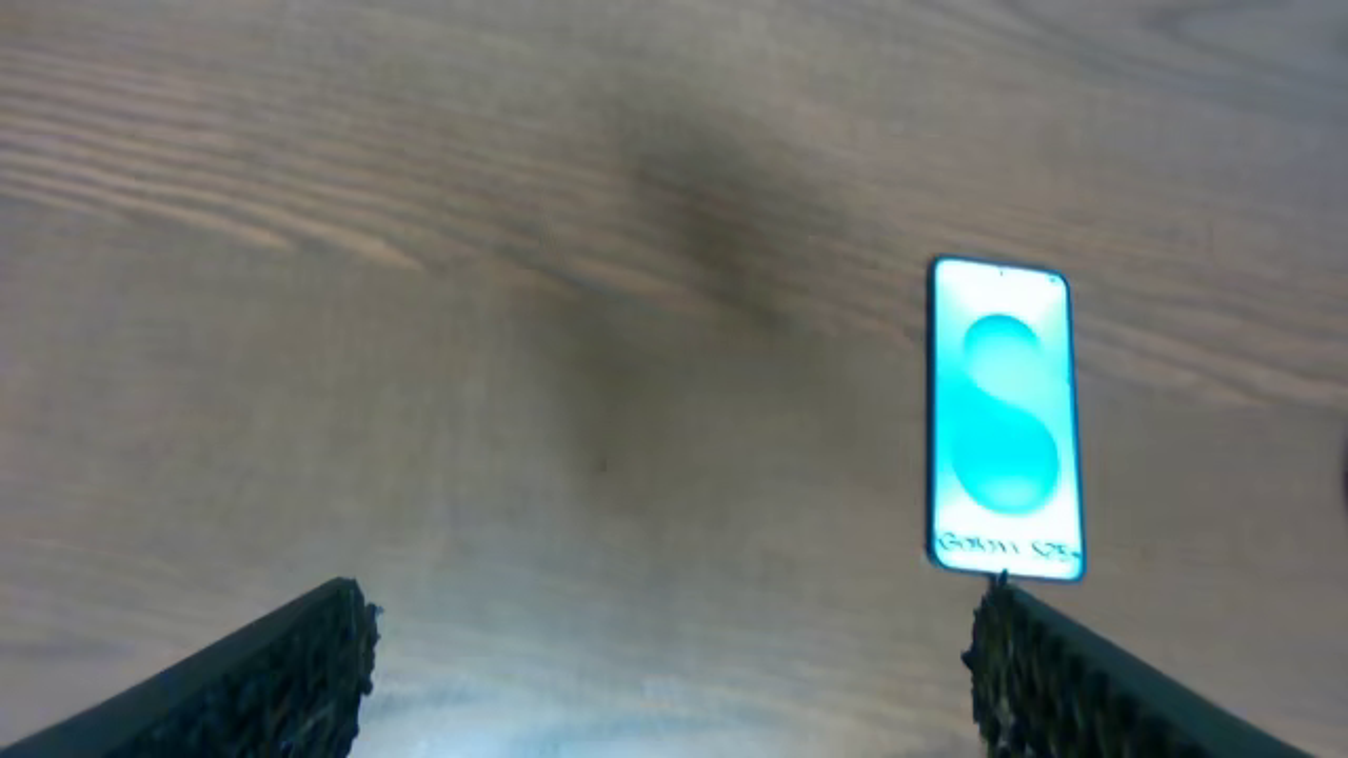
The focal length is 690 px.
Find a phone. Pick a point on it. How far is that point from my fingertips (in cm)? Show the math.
Where the fingertips would meet: at (672, 622), depth ≈ 9.5 cm
Phone: at (1003, 451), depth ≈ 33.1 cm
Ahead = object depth − fingertip depth = 33.1 − 9.5 = 23.6 cm
Right of the fingertips ≈ 15.8 cm
Down from the fingertips ≈ 0.1 cm
Straight-line distance = √(ahead² + right² + down²) = √(23.6² + 15.8² + 0.1²) = 28.4 cm
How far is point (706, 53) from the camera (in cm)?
37.8
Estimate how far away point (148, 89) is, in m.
0.333
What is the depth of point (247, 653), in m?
0.070
